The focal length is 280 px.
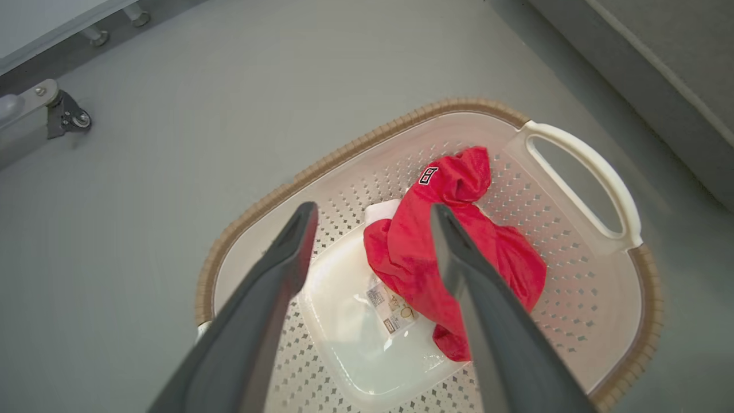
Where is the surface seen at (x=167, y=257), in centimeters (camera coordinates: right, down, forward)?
(-27.6, 8.3, 37.5)

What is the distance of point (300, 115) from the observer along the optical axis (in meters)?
0.421

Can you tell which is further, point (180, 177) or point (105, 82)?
point (105, 82)

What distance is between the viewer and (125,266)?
0.375m

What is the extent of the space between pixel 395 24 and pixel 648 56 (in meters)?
0.334

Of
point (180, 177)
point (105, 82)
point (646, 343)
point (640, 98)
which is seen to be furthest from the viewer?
point (105, 82)

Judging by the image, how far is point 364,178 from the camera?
0.897 feet

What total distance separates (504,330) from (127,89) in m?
0.639

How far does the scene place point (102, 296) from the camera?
36.6 cm

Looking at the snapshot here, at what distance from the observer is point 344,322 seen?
324 millimetres

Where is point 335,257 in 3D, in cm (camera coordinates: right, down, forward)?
(-4.3, 7.7, 35.2)

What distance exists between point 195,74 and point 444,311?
1.700 ft

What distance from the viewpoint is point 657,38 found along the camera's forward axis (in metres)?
0.263

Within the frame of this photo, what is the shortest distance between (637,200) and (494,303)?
0.418 meters

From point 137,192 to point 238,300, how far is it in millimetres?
466

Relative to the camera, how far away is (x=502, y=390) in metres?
0.054

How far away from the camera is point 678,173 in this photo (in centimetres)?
35.2

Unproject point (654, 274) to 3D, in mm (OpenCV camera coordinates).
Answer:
(189, 52, 179)

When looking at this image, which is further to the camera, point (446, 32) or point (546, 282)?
point (446, 32)

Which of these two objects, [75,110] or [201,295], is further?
[75,110]

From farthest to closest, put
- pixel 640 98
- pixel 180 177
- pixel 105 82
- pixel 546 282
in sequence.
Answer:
pixel 105 82
pixel 180 177
pixel 640 98
pixel 546 282

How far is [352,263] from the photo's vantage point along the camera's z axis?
0.346 metres

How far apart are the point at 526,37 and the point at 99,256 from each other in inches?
28.13
